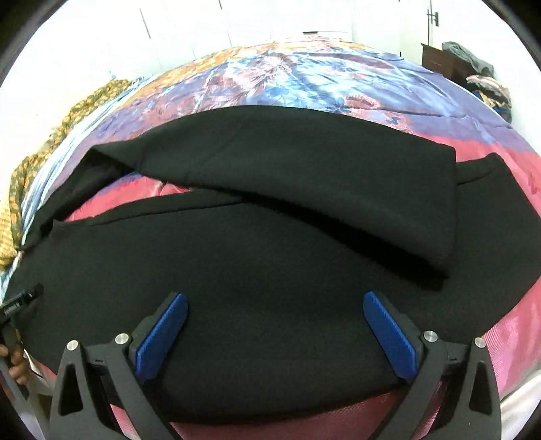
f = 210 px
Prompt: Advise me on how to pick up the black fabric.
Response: Pinch it gently by an edge or corner and lift slowly so that it doesn't bunch up or drag the bed cover along.

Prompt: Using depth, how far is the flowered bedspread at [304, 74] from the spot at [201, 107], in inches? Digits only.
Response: 6.4

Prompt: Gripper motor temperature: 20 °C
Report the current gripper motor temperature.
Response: 20 °C

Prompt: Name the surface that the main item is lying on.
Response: A bed with a colourful cover

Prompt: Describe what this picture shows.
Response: A large piece of black fabric, partly folded over, is spread on a multicoloured bed cover, with gripper jaws with blue pads in the foreground and a hand holding another dark tool at the left edge.

